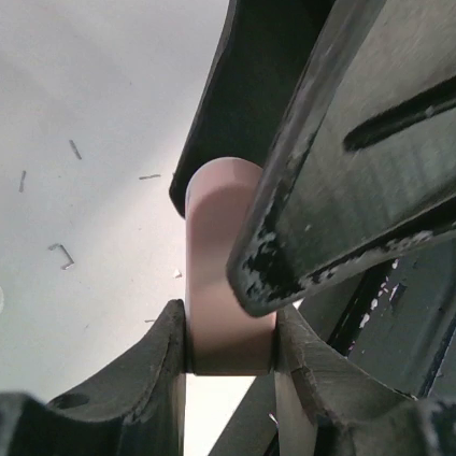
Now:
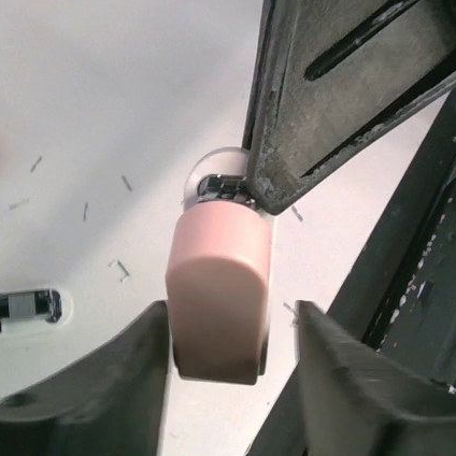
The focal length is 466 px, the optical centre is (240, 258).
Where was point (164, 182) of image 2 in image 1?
[120, 152]
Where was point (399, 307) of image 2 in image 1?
[369, 310]
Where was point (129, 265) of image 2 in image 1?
[74, 250]
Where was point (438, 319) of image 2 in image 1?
[408, 326]
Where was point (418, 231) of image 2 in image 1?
hidden
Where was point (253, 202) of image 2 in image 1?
moved
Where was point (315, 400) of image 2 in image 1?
on the gripper
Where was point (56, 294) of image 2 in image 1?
out of view
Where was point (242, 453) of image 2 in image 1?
out of view
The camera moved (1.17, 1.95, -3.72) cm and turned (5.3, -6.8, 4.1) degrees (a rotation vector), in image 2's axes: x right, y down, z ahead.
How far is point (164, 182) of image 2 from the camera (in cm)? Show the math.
Same point in image 1: (120, 152)
Lens distortion: small
With the camera's turn undone = (120, 152) rotated by (-5.3, 6.8, -4.1) degrees = (173, 205)
Disparity in y = 205 - 182 = 23 px
Pixels from centre = 205 - 258 = -53 px
Depth = (focal length · move down - pixels from centre · move ahead) / disparity = (466 · 1.95 - (-53) · (-3.72)) / 23 = (908.7 - 197.16) / 23 = 711.54 / 23 = 30.9 cm
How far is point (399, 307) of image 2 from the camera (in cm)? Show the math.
Same point in image 1: (369, 310)
Lens distortion: small
With the camera's turn undone = (369, 310) rotated by (-5.3, 6.8, -4.1) degrees = (438, 345)
Disparity in x = 438 - 399 = 39 px
Pixels from centre = 438 - 240 = 198 px
Depth = (focal length · move right - pixels from centre · move ahead) / disparity = (466 · 1.17 - 198 · (-3.72)) / 39 = (545.22 - (-736.56)) / 39 = 1281.78 / 39 = 32.9 cm
